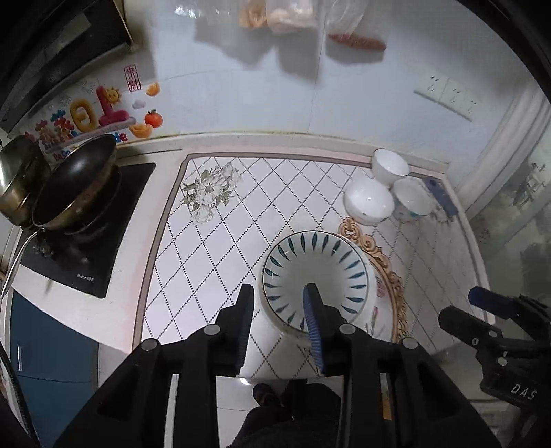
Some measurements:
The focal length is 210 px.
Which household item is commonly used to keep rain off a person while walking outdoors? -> An umbrella
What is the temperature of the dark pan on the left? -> The photo cannot show its temperature.
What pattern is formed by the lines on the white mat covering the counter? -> A diamond grid
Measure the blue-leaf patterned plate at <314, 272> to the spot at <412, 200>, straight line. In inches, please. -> 11.2 in
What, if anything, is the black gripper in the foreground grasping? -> The gripper does not appear to be grasping anything, as its two fingers are open.
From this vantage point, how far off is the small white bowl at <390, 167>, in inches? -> 18.3 in
